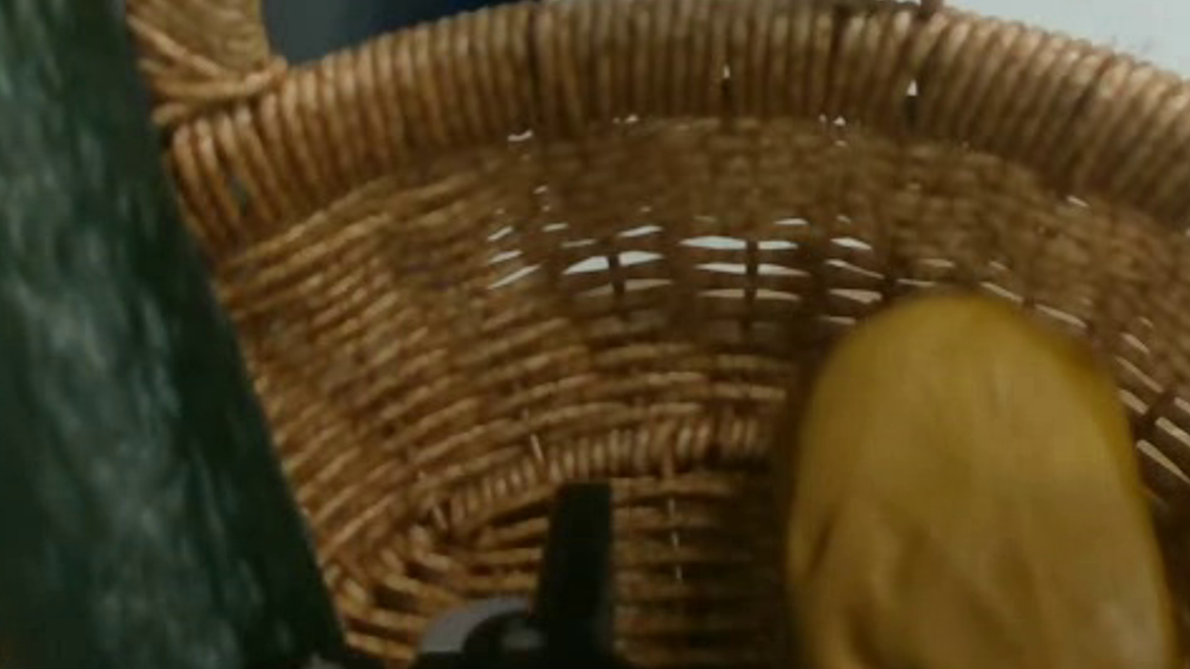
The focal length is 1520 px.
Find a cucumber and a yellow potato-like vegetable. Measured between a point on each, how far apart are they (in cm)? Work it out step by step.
Cucumber: pixel (38, 408), depth ≈ 16.6 cm
Yellow potato-like vegetable: pixel (979, 534), depth ≈ 18.3 cm
Offset in the image plane ≈ 10.7 cm
Depth offset = 18.3 - 16.6 = 1.7 cm
Straight-line distance = √(offset in the image plane² + depth offset²) = √(10.7² + 1.7²) = 10.8 cm
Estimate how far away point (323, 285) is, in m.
0.235
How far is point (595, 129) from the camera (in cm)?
21.9
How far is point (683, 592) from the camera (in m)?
0.246
